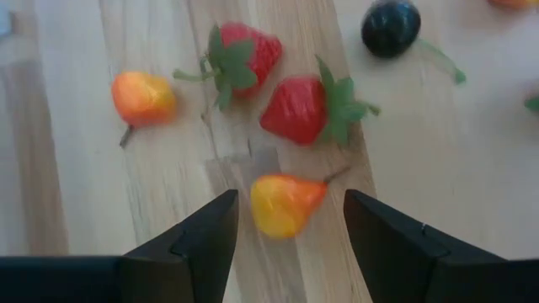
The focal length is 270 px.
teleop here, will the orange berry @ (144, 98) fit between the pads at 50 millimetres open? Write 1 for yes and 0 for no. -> 1
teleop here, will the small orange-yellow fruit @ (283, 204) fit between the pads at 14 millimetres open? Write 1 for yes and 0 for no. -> 0
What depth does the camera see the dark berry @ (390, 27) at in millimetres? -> 113 millimetres
